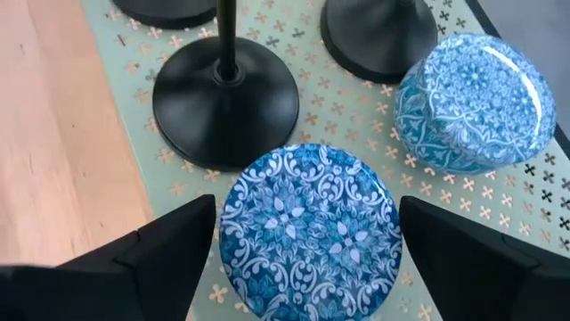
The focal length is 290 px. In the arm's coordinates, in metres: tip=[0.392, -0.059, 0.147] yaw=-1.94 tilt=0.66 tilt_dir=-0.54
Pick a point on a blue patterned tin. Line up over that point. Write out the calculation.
Blue patterned tin: at (308, 222)
Spot straight below the gripper: (311, 207)
Error right in the image ~ -0.005 m
Error up in the image ~ -0.007 m
Image right, in the arm's axes = (cos(yaw), sin(yaw)) = (cos(-1.94), sin(-1.94)) = (-0.361, -0.933)
Image up, in the arm's axes = (-sin(yaw), cos(yaw)) = (0.933, -0.361)
Move = error right * image right + error up * image up = -0.005 * (-0.361, -0.933) + (-0.007) * (0.933, -0.361) = (-0.005, 0.007) m
Target = tip + move = (0.392, -0.059) + (-0.005, 0.007) = (0.387, -0.052) m
Length of the move = sqrt((-0.005)**2 + 0.007**2) = 0.009 m
Lined up already (within 0.02 m)? 0.009 < 0.02, so yes
